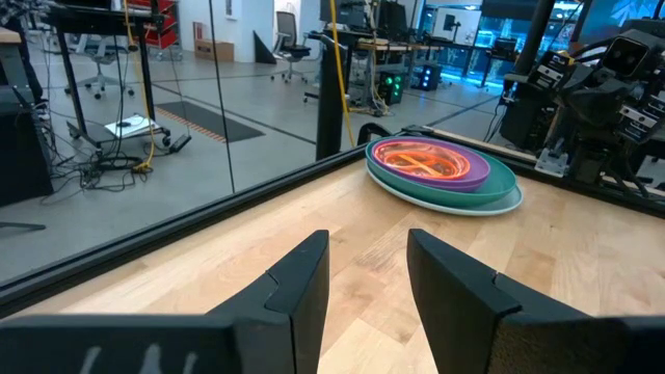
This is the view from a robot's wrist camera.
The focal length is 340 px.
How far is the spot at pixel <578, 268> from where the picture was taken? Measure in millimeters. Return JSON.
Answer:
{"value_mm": 409}
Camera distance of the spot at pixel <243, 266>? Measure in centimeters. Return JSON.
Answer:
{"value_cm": 35.0}
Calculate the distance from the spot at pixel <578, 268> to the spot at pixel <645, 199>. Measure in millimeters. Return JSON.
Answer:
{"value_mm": 313}
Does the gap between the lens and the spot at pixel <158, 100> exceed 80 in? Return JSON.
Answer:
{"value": true}
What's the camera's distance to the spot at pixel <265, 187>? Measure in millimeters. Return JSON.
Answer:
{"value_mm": 480}
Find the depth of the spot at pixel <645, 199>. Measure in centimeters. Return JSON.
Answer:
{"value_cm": 58.5}
